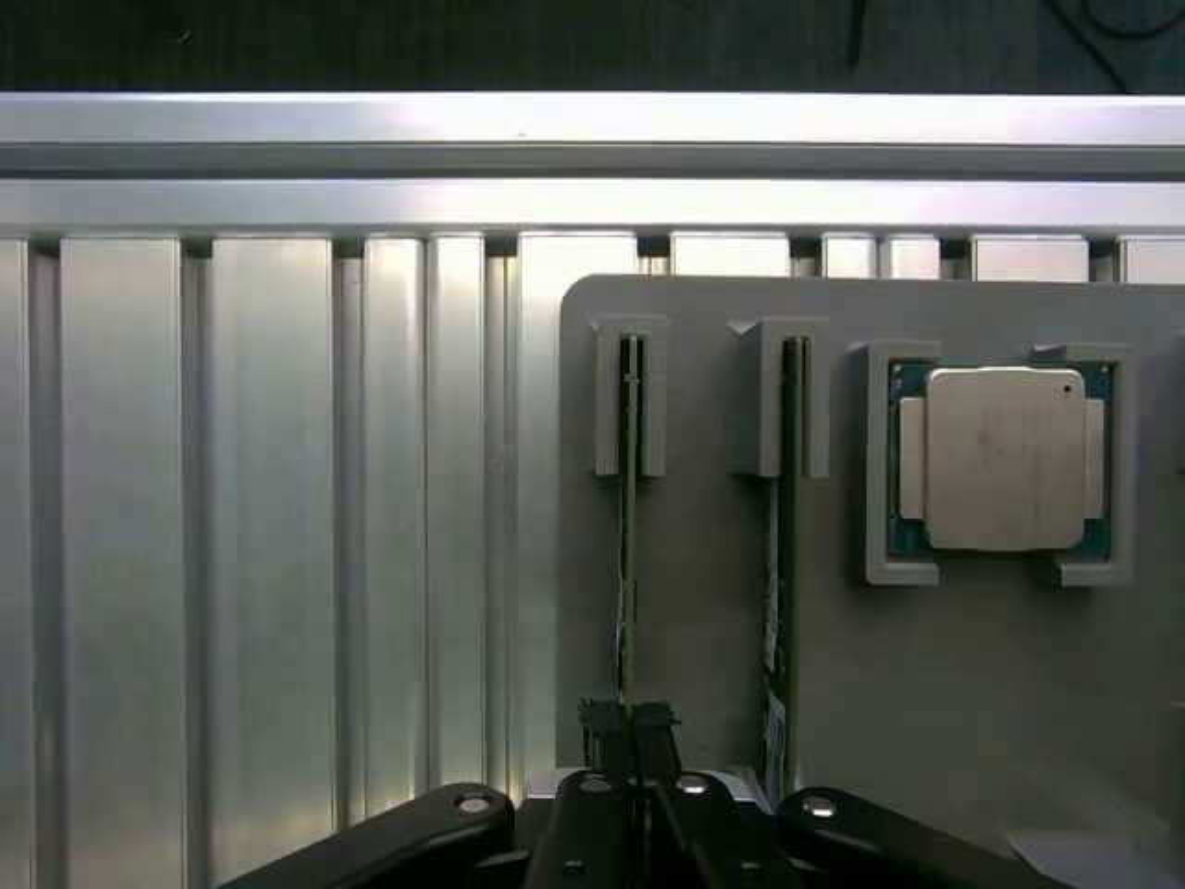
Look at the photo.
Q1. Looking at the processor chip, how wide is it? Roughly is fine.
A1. ~0.05 m

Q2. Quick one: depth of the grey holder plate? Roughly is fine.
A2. ~0.18 m

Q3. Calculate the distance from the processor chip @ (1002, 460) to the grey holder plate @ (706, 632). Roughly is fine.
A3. ~0.08 m

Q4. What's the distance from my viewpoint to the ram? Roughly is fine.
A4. ~0.16 m

